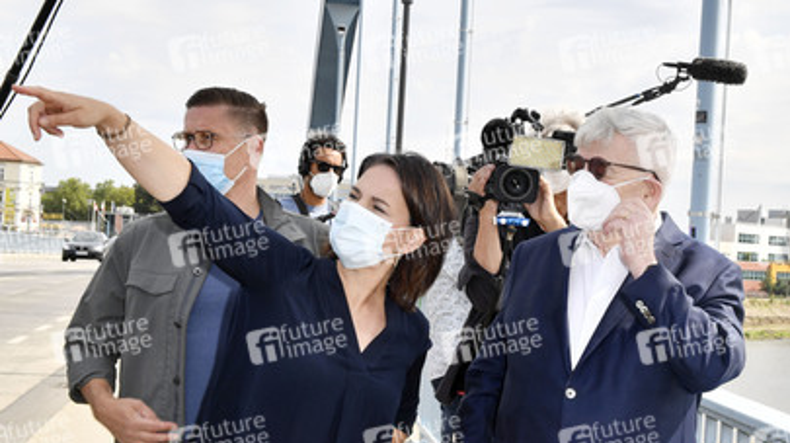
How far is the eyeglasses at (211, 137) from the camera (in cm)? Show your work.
Opposite edges: (171, 137), (251, 137)
Actual span across the line of sight ≈ 17.8 cm
Apparent span = 251 - 171 = 80 px
Focal length ≈ 1170 px
Distance from the camera = focal length × actual span / apparent span = 1170 × 17.8 / 80 = 260.3 cm
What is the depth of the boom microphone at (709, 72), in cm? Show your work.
Opposite edges: (663, 63), (747, 75)
Actual span across the line of sight ≈ 19.3 cm
Apparent span = √((747 - 663)² + (75 - 63)²) = 85 px
Distance from the camera = focal length × actual span / apparent span = 1170 × 19.3 / 85 = 265.7 cm
